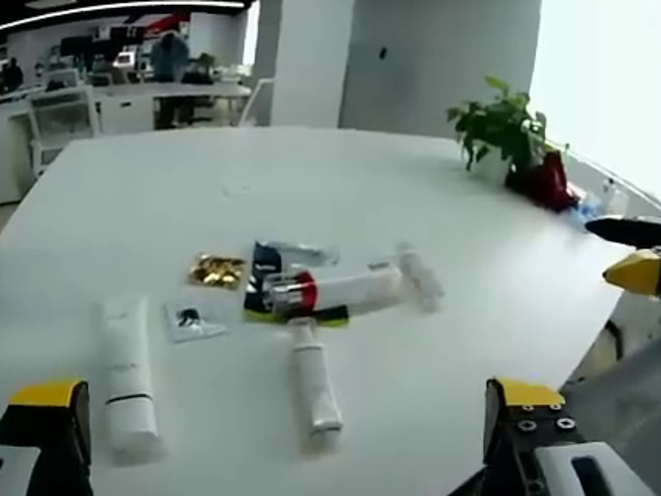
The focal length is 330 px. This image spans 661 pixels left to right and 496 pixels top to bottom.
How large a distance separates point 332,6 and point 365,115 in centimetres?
134.9

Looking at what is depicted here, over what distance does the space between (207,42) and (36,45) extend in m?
3.127

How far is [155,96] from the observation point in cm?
188.4

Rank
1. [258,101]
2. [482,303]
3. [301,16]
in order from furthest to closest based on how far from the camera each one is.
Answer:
[301,16] > [258,101] > [482,303]

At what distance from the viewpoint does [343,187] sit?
27.93 inches

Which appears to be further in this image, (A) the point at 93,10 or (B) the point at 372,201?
(A) the point at 93,10

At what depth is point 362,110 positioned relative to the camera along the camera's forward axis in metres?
3.550

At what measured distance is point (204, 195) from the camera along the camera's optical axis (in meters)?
0.575

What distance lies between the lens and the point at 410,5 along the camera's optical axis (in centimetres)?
260.9

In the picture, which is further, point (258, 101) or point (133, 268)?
point (258, 101)

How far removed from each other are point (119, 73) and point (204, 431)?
14.147ft

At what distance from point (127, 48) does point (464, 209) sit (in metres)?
5.130

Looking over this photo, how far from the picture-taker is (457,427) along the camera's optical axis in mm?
258

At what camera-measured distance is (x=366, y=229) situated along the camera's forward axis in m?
0.560

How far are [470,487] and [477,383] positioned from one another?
0.119 m

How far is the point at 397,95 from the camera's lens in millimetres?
3083

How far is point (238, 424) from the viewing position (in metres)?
0.232

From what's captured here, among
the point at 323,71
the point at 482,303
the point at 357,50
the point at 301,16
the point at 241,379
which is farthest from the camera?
the point at 357,50

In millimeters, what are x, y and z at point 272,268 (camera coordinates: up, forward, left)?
(-26, 417, 74)

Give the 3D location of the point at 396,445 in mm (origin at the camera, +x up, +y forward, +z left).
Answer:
(-167, 238, -61)

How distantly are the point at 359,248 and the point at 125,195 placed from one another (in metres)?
0.442

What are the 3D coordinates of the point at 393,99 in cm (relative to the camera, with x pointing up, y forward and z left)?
(153.9, 315.6, -69.4)

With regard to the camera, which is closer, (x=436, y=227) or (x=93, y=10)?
(x=436, y=227)
